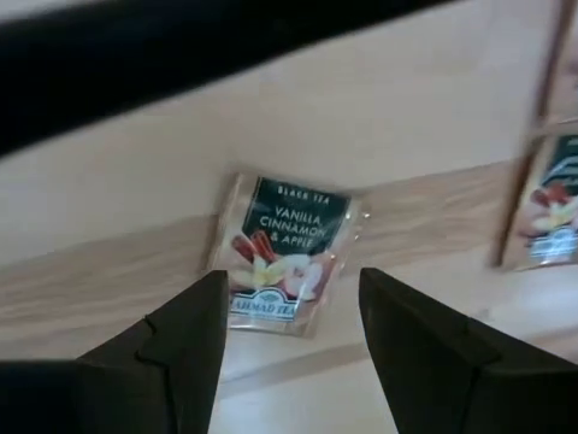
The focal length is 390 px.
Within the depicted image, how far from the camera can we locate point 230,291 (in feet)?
0.589

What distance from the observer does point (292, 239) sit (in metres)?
0.177

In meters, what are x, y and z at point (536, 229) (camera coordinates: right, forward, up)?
(0.131, 0.215, -0.007)

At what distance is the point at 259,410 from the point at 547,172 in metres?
0.197

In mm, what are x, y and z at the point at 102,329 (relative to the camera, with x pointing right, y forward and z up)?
(-85, 171, -51)

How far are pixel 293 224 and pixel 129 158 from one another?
0.074 metres

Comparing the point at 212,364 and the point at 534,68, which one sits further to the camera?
the point at 534,68

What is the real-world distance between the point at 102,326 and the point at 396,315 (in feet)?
0.461

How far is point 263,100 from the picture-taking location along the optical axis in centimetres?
15.0

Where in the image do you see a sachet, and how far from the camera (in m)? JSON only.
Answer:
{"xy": [284, 251], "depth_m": 0.179}

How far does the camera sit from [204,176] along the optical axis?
155mm

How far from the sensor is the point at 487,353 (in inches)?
2.50

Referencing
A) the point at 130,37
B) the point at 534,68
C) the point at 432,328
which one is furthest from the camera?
the point at 534,68

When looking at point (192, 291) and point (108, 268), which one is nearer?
point (192, 291)

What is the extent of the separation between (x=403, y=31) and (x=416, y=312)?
12.0cm

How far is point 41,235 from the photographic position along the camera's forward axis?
0.146 m

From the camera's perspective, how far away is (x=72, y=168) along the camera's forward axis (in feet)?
0.458

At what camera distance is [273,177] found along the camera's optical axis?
165 mm
